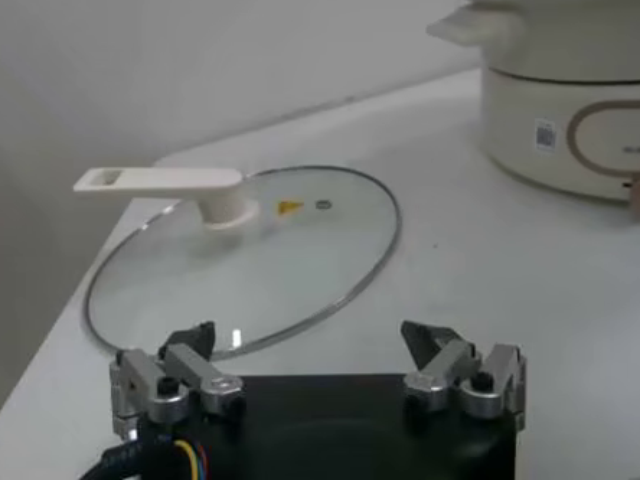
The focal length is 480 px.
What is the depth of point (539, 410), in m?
0.218
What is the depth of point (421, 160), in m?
0.469
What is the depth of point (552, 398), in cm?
22.1
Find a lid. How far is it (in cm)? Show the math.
Pixel: (260, 278)
Edges: (88, 325), (398, 208)
Span in the image = sqrt((398 - 88)^2 + (325 - 208)^2) = 331 px
Physical span: about 27.2 cm
Distance = focal length * physical span / span in the image = 480 * 27.2 / 331 = 39.4 cm
